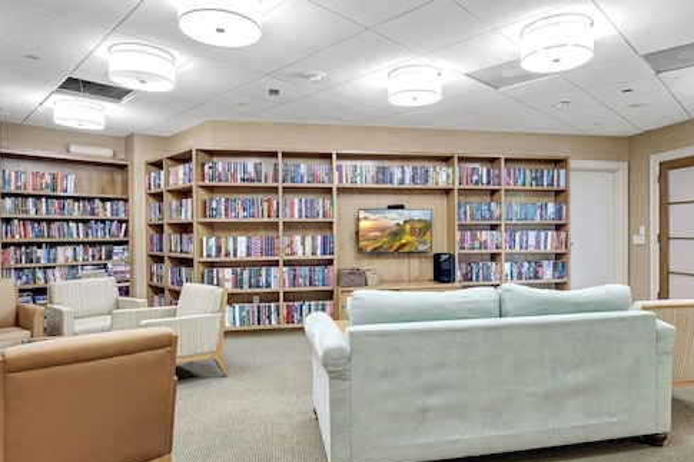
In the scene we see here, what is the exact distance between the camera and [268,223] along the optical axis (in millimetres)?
5569

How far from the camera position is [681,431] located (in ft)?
8.46

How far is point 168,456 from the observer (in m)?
2.12

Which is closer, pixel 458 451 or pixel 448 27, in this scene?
pixel 458 451

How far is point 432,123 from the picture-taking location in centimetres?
561

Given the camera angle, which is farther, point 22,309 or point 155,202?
point 155,202

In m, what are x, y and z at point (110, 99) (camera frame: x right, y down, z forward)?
(-2.39, -1.34, 4.70)

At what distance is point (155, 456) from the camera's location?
207 cm

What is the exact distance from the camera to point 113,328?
12.4 ft

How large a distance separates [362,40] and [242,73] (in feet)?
3.95

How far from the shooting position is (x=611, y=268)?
633cm

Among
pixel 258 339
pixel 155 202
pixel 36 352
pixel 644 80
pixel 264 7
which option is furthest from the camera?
pixel 155 202

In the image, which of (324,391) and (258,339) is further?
(258,339)

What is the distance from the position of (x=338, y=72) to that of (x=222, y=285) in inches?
108

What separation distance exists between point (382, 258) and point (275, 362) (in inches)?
82.4

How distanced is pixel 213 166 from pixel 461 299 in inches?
149

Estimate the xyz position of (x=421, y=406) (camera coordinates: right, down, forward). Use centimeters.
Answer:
(36, 85, 215)

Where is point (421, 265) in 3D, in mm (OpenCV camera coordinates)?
(980, 449, 5835)

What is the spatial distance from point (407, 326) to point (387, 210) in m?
3.49

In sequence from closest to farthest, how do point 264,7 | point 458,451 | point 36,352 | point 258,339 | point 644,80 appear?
1. point 36,352
2. point 458,451
3. point 264,7
4. point 644,80
5. point 258,339

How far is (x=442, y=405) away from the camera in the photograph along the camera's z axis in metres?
2.17

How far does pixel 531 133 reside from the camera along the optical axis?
20.0ft

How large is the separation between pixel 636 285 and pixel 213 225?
18.8ft
